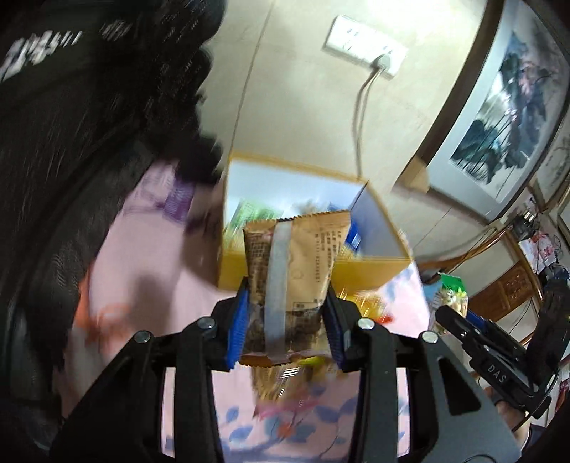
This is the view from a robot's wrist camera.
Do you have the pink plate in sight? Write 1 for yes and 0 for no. 0
